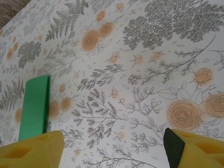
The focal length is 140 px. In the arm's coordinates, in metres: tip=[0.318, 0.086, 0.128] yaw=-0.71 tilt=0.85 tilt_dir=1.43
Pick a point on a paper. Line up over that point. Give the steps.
Paper: pixel (35, 105)
Going straight down, the gripper lands at: (157, 126)
Error right in the image ≈ -0.281 m
Error up in the image ≈ 0.045 m
Image right, in the arm's axes = (cos(yaw), sin(yaw)) = (cos(-0.71), sin(-0.71)) = (0.758, -0.652)
Image up, in the arm's axes = (-sin(yaw), cos(yaw)) = (0.652, 0.758)
Move = error right × image right + error up × image up = -0.281 × (0.758, -0.652) + 0.045 × (0.652, 0.758) = (-0.184, 0.217) m
Goal = tip + move = (0.318, 0.086) + (-0.184, 0.217) = (0.134, 0.303) m
Length of the move = √((-0.184)² + 0.217²) = 0.285 m
Lined up already (within 0.02 m)? 0.285 ≥ 0.02, so no
